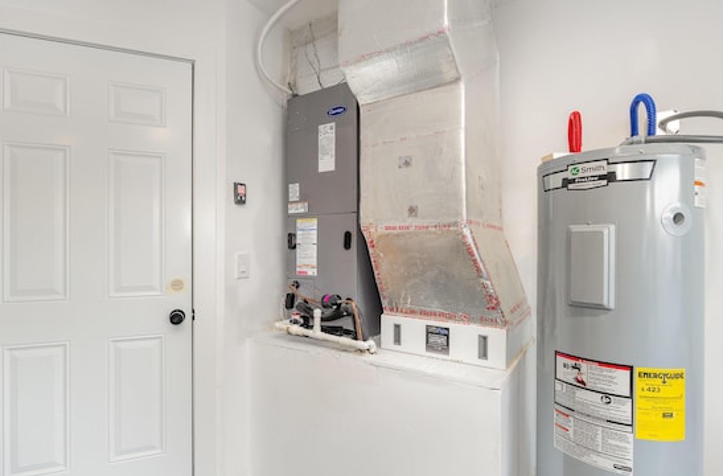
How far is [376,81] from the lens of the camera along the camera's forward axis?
153 centimetres

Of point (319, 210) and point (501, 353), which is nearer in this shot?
point (501, 353)

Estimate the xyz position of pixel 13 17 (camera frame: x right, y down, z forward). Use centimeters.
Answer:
(-140, -89, 148)

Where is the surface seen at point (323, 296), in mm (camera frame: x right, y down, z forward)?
(-186, 284, 1786)

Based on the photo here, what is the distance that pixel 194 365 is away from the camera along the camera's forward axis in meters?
1.77

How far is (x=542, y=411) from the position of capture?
4.10 ft

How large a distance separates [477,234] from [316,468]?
1245mm

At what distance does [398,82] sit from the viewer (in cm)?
150

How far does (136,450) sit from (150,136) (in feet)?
4.76

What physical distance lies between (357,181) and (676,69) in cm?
136

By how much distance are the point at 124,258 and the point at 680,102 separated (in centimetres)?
245

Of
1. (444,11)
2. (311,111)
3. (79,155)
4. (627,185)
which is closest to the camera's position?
(627,185)

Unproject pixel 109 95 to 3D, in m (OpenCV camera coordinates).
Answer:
(-1.14, -0.64, 1.66)

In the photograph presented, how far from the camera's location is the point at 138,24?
170 cm

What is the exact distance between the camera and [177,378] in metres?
1.75

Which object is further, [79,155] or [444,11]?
[79,155]

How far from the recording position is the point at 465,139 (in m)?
1.39

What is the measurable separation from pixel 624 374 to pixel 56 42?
2.42 m

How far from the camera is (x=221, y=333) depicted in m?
1.80

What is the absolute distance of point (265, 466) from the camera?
1.83 meters

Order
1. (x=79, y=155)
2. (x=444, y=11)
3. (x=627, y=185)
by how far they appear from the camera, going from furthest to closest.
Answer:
(x=79, y=155) > (x=444, y=11) > (x=627, y=185)

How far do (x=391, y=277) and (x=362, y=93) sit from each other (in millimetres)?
792

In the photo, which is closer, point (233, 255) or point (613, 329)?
point (613, 329)
